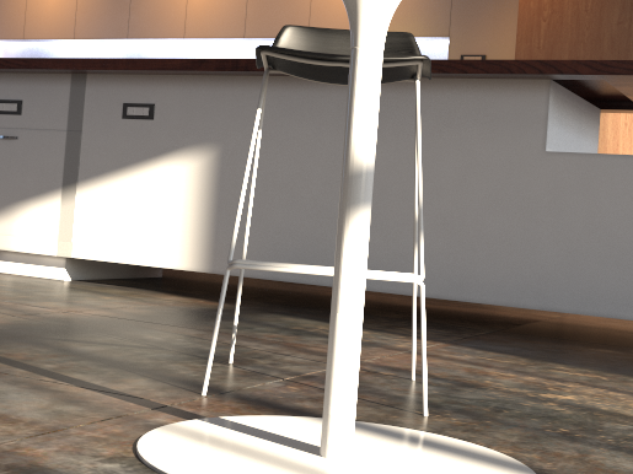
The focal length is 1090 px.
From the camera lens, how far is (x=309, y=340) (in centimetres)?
328

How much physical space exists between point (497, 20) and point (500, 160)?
9.74ft

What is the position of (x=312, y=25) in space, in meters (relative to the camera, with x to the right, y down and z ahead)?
(-0.03, -1.40, 7.15)

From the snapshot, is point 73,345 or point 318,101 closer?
point 73,345

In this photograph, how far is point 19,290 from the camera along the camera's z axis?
4.12 meters

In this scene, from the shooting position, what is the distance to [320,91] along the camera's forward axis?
13.7 ft

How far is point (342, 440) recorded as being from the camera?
5.58 ft

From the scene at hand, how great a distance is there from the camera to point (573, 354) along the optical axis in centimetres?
351

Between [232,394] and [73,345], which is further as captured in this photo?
[73,345]

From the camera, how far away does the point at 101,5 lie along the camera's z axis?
7.88 m

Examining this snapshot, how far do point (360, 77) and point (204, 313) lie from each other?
2.25 m

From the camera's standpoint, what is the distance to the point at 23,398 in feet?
6.57

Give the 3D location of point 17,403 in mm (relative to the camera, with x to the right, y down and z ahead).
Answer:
(-537, 299, 1950)

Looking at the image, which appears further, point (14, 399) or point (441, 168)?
point (441, 168)

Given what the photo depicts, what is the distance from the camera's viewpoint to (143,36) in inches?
304

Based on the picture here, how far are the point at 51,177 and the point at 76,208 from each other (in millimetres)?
198

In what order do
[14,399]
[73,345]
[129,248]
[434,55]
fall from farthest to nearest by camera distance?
1. [434,55]
2. [129,248]
3. [73,345]
4. [14,399]

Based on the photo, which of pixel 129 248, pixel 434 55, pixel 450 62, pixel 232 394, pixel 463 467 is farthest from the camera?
pixel 434 55

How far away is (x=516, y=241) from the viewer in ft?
12.7

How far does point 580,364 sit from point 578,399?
0.72 meters

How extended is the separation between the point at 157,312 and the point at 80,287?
84 centimetres

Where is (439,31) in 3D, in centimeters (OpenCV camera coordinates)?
(77, -129, 678)

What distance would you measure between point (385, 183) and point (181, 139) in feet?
3.02
